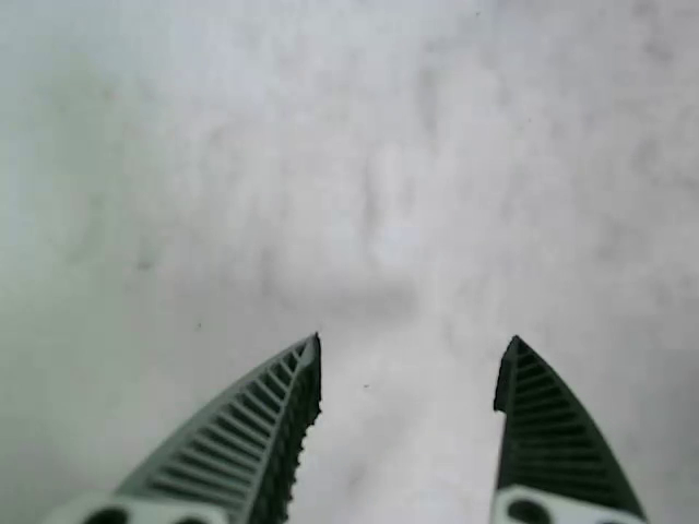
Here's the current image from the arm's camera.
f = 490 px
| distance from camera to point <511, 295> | 155 millimeters. |
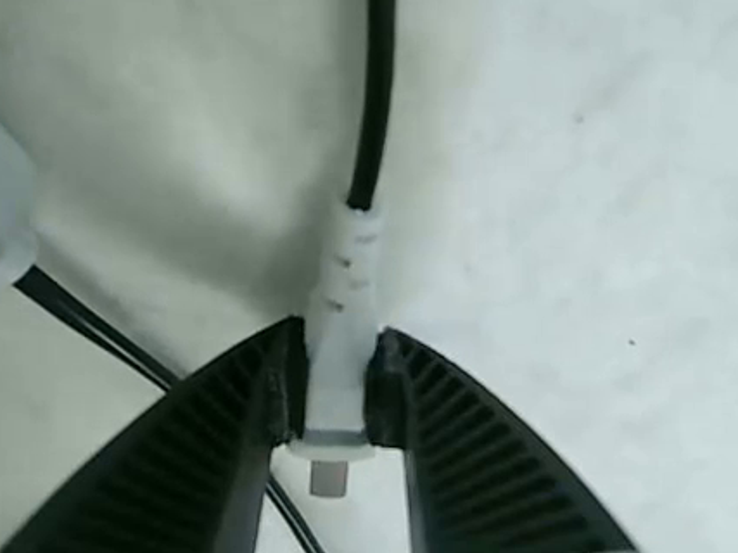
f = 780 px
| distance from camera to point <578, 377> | 132 millimeters. |
